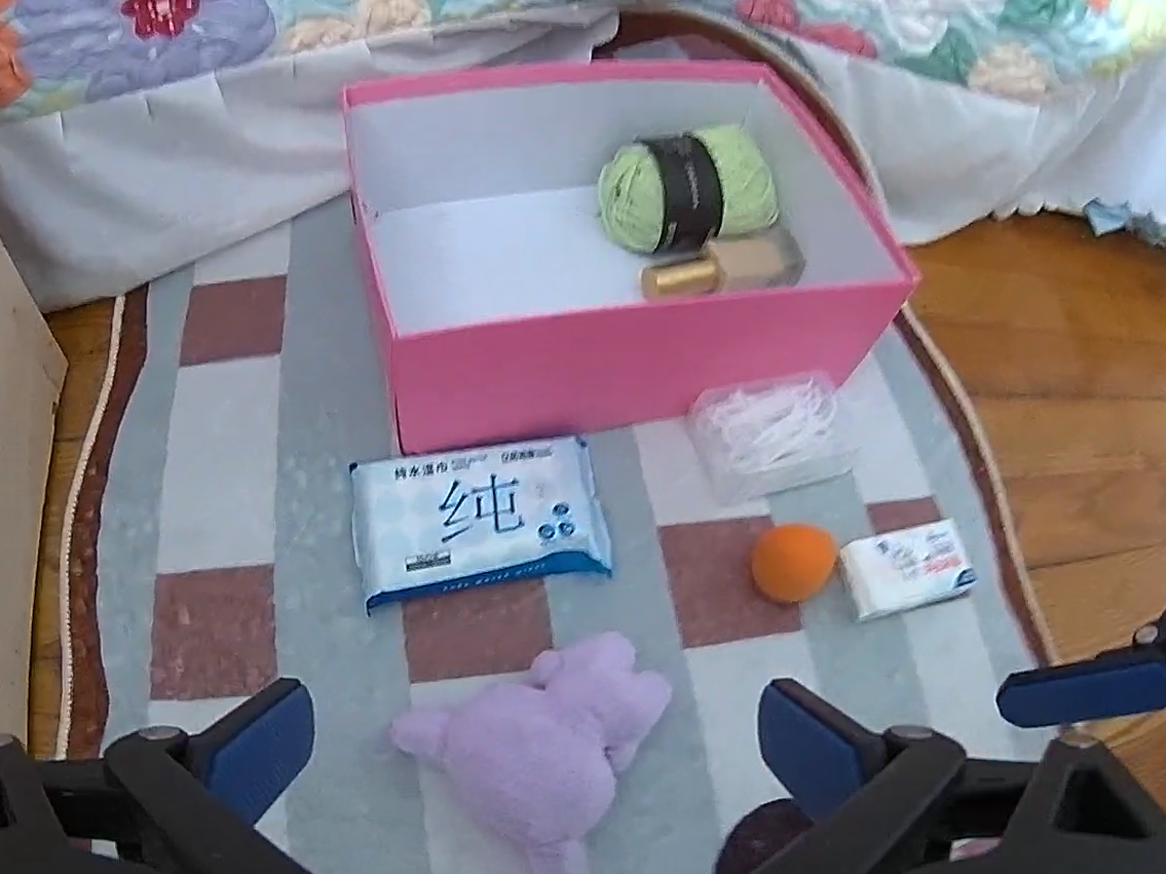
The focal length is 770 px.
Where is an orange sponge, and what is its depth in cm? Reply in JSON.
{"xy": [791, 560], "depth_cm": 36.3}
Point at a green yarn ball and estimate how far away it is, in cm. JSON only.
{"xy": [632, 185], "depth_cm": 44.4}
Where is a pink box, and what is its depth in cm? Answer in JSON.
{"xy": [518, 324], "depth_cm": 31.9}
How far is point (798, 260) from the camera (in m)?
0.46
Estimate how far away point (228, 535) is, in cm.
37.7
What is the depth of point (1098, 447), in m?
0.47
